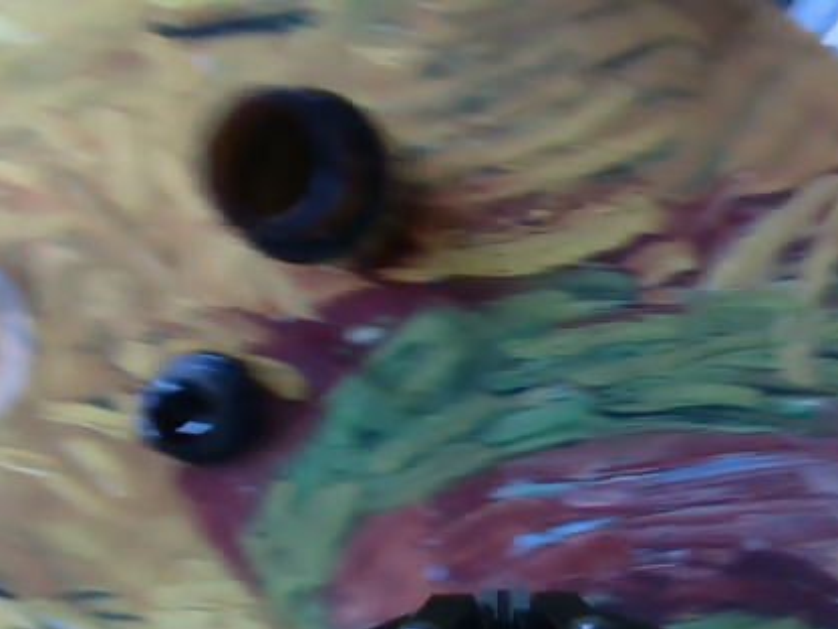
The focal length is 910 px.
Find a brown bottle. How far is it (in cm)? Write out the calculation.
Location: (297, 164)
Opposite edges: (208, 176), (389, 176)
Size in the image = 389 − 208 = 181 px
Physical size ≈ 5.5 cm
Distance from the camera = focal length × physical size / size in the image = 910 × 5.5 / 181 = 27.7 cm
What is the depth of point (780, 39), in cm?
34.3
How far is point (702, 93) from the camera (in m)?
0.345
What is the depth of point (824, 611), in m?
0.357
